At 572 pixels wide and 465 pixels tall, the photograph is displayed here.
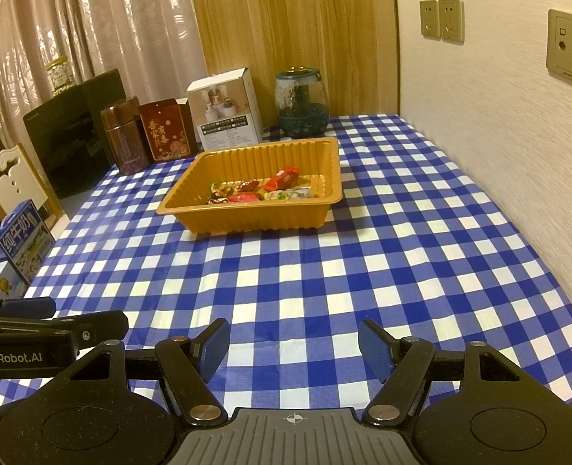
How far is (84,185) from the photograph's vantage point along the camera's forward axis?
96.1 centimetres

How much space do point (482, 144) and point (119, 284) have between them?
650mm

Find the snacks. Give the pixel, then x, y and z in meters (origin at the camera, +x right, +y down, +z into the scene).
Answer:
(282, 179), at (-0.006, -0.094, 0.531)

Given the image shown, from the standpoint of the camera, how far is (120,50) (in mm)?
1306

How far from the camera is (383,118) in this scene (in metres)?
0.778

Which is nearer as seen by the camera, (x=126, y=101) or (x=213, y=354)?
(x=213, y=354)

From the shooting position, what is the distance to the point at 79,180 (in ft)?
3.104

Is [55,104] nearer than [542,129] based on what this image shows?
No

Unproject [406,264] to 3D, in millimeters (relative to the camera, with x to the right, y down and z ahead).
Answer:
(152, 40, 364)

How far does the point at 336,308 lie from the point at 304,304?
0.037 meters

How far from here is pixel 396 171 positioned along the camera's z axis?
0.550 metres

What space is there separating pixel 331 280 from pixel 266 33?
64.6 centimetres

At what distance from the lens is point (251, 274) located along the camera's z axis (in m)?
0.394

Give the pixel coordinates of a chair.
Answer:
(6, 178)

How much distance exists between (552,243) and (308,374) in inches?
14.47

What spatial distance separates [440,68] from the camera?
51.4cm

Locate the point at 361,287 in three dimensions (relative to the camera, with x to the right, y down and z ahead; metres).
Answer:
(0.089, 0.064, 0.349)

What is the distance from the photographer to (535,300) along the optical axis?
27.5 cm

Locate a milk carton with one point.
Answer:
[20,241]

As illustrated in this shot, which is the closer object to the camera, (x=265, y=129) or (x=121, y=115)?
(x=121, y=115)
